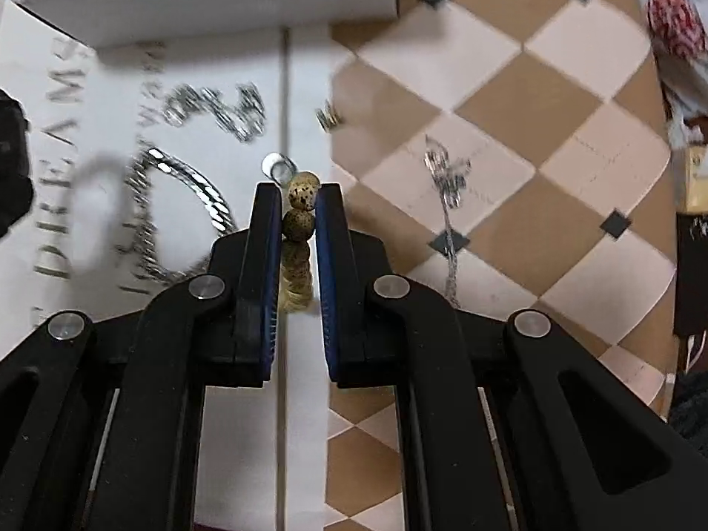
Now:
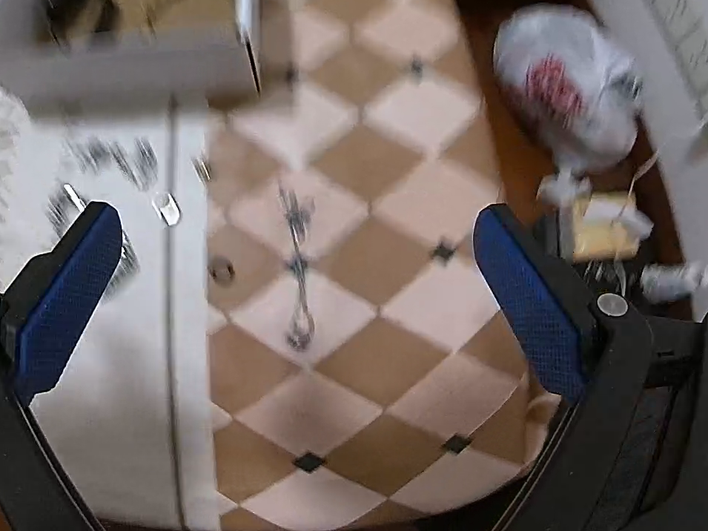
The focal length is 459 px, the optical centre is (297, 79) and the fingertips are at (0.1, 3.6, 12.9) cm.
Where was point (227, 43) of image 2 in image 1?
out of view
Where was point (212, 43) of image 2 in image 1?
out of view
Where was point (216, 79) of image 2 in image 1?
[343, 0]
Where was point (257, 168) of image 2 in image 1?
[396, 116]
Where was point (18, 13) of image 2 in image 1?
out of view
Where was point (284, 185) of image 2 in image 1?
[430, 138]
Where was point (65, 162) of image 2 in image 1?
[148, 116]
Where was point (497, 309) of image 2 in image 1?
[663, 296]
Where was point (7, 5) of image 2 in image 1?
out of view
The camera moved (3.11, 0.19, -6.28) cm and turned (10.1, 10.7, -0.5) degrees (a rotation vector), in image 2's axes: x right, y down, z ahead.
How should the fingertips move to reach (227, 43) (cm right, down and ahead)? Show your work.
Match in image 1: out of view, so can't triangulate
Estimated depth ≈ 23.6 cm
Right of the camera = (x - centre x) × depth / focal length = (227 - 297) × 23.6 / 459 = -3.6 cm
Down from the camera = (y - centre y) × depth / focal length = (43 - 79) × 23.6 / 459 = -1.9 cm
Offset = (right, down, depth) - fingertips = (-3.6, -1.9, 23.6) - (0.1, 3.6, 12.9) = (-3.7, -5.5, 10.7) cm
If I closed now, would that point be between the fingertips? no
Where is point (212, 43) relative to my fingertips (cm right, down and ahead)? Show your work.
Match in image 1: out of view, so can't triangulate
Estimated depth ≈ 23.5 cm
Right of the camera = (x - centre x) × depth / focal length = (212 - 297) × 23.5 / 459 = -4.4 cm
Down from the camera = (y - centre y) × depth / focal length = (43 - 79) × 23.5 / 459 = -1.8 cm
Offset = (right, down, depth) - fingertips = (-4.4, -1.8, 23.5) - (0.1, 3.6, 12.9) = (-4.5, -5.4, 10.6) cm
If I closed now, would that point be between the fingertips? no
